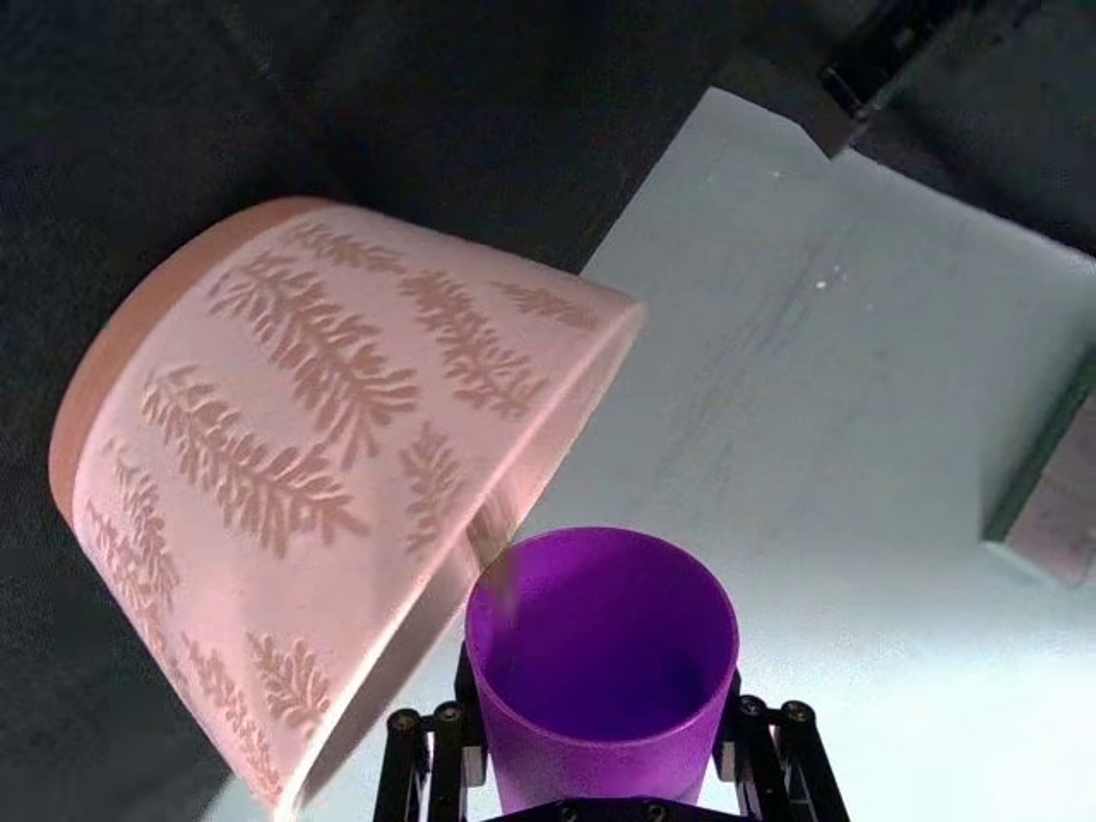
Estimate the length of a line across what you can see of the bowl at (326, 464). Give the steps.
Physical size ≈ 9.7 cm
Edge pixels: (149, 648), (450, 237)
Size in pixels = √((450 - 149)² + (648 - 237)²) = 509 px
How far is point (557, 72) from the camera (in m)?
0.232
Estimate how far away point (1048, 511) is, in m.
0.706
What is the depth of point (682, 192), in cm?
77.8
